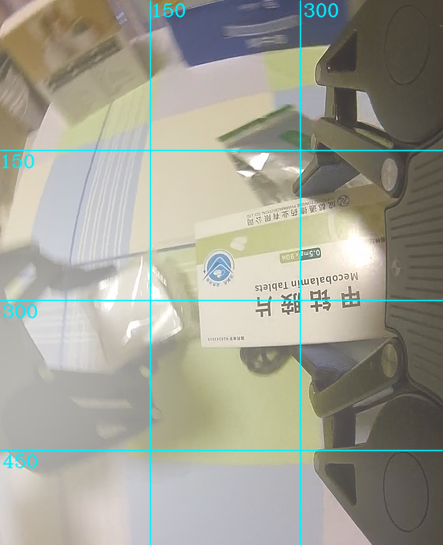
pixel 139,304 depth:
8.1 in
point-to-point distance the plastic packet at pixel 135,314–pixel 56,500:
7.2 in
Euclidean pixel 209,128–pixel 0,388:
11.1 in
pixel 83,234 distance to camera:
11.3 in
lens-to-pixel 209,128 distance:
11.6 in
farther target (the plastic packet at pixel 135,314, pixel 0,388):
The plastic packet at pixel 135,314
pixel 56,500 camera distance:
7.4 in
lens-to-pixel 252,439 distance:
7.1 in
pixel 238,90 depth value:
12.2 in
